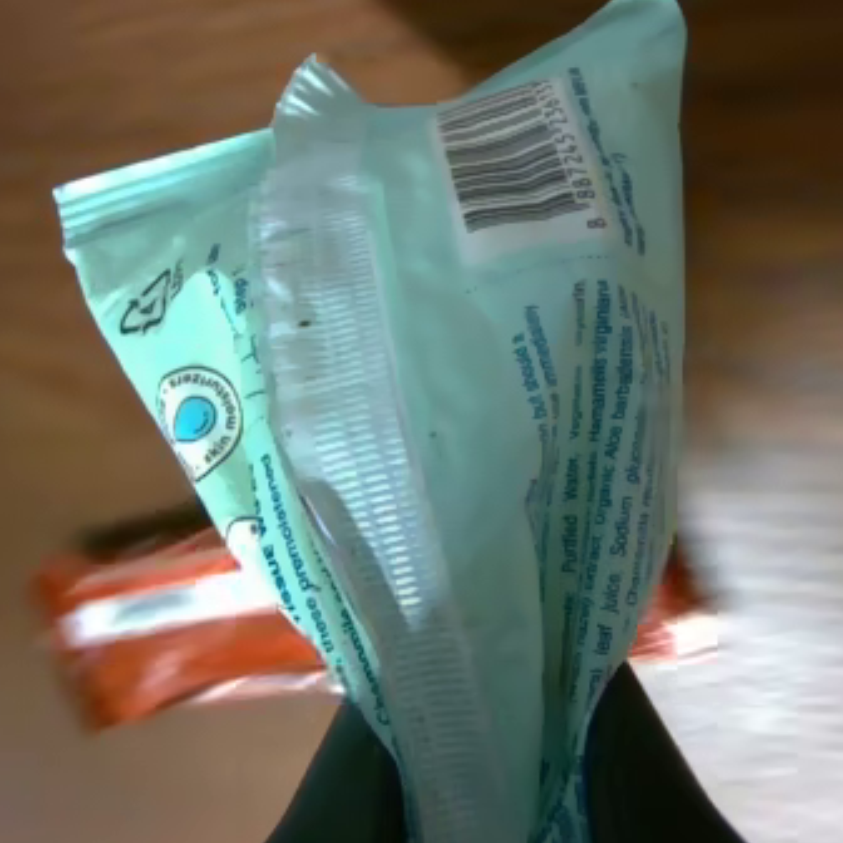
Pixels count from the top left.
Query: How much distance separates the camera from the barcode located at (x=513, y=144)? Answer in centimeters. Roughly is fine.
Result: Estimated at 8 centimeters.
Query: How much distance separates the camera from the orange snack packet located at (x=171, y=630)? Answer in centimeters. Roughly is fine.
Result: Estimated at 21 centimeters.
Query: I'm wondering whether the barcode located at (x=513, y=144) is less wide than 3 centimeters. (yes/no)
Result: yes
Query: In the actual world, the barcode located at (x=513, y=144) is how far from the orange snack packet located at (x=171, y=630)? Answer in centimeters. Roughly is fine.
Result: Roughly 17 centimeters in a straight line.
